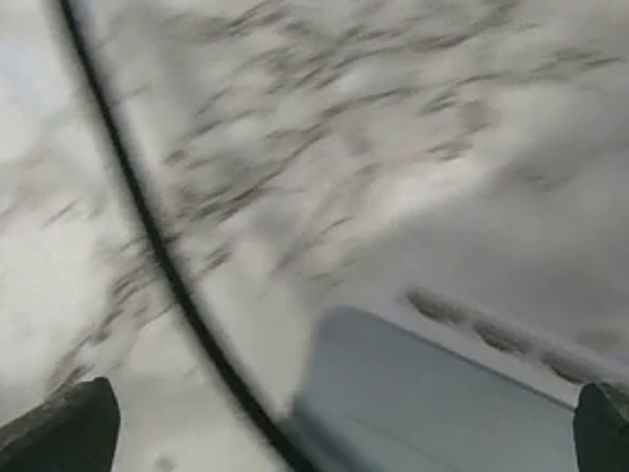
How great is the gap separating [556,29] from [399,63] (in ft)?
0.106

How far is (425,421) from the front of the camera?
16.5 centimetres

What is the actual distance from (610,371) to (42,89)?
152 mm

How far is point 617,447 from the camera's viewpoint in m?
0.119

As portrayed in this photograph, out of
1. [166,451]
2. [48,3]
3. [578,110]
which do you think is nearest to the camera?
[578,110]

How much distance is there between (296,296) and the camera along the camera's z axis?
19.8cm

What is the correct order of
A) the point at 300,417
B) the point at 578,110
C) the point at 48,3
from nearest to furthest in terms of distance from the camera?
the point at 578,110 → the point at 300,417 → the point at 48,3

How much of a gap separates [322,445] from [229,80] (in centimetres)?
8.2

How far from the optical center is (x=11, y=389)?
255mm

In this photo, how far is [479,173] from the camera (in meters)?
0.169

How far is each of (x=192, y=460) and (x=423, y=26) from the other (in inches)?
5.10

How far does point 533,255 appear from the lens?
16.8 cm

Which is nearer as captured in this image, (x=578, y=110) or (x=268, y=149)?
(x=578, y=110)

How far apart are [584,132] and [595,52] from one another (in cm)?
1.5

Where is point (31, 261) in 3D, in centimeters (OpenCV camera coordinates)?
(-7.7, 0.7, 23.6)

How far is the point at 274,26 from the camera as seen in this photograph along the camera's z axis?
0.601ft

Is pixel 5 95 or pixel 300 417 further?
pixel 5 95

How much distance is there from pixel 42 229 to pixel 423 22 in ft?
0.395

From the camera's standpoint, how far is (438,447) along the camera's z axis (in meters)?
0.164

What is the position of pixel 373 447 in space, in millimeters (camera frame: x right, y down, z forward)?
(12, 43, 170)

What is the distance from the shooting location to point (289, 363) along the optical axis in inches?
8.01

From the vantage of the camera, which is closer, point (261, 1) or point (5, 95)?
point (261, 1)

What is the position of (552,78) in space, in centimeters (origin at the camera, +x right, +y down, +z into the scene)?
(4.5, -2.9, 15.8)
